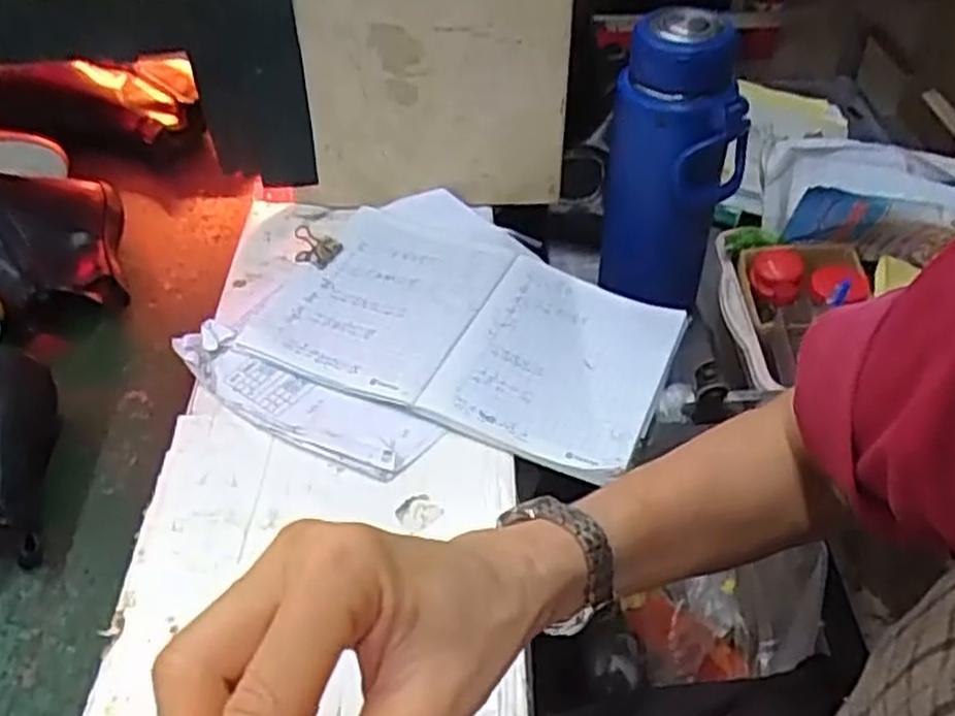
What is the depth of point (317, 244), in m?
0.697
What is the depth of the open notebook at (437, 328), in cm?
67.3
